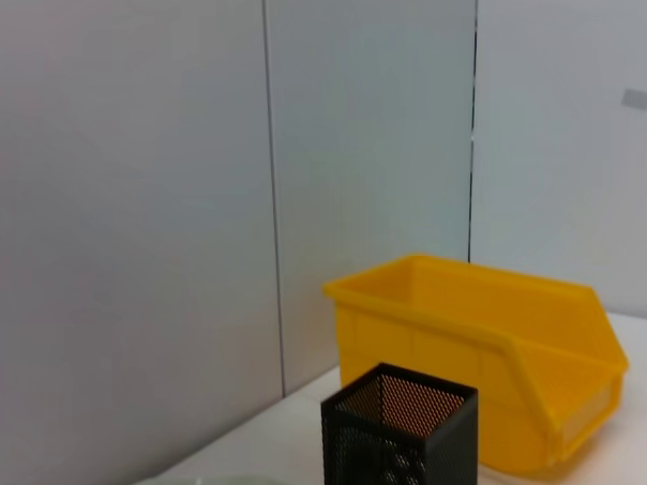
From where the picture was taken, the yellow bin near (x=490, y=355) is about 18.9 inches away.
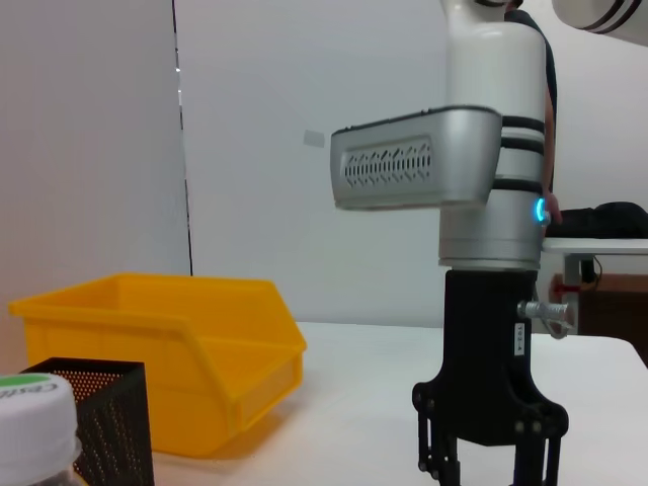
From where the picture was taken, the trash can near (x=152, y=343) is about 18.9 inches away.
